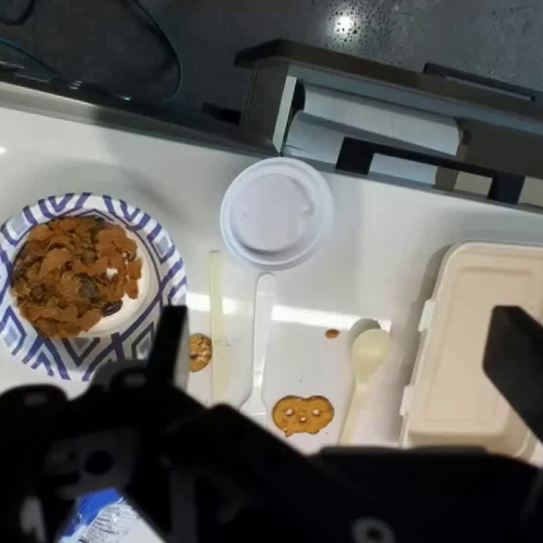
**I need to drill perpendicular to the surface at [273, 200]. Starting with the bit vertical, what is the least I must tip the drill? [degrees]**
approx. 3 degrees

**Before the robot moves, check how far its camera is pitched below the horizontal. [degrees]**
approx. 67 degrees

